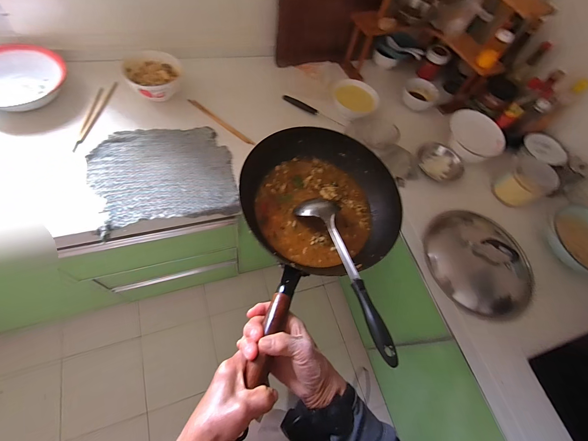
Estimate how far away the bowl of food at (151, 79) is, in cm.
85.0
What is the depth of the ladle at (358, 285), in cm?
46.5
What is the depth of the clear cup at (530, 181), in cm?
83.7
